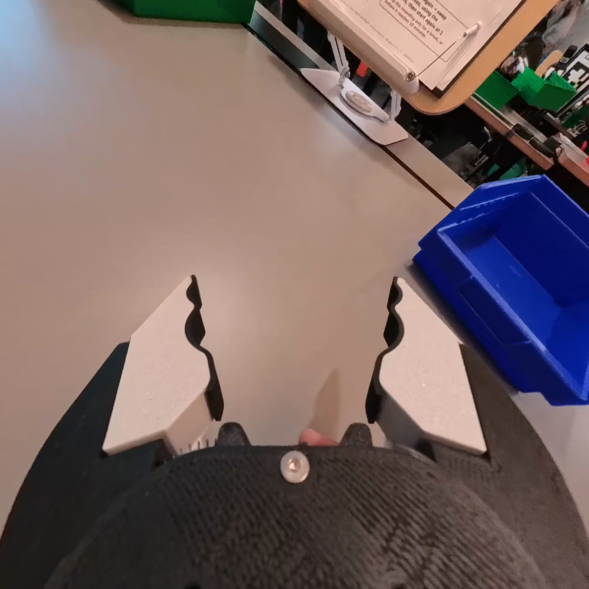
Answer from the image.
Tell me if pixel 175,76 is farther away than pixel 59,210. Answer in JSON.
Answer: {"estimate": true}
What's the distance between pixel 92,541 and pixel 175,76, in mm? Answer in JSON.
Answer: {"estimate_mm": 421}
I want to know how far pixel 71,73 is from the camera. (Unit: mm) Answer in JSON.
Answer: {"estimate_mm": 238}
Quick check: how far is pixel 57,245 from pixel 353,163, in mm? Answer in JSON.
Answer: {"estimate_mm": 371}
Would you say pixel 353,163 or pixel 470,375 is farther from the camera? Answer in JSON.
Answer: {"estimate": "pixel 353,163"}
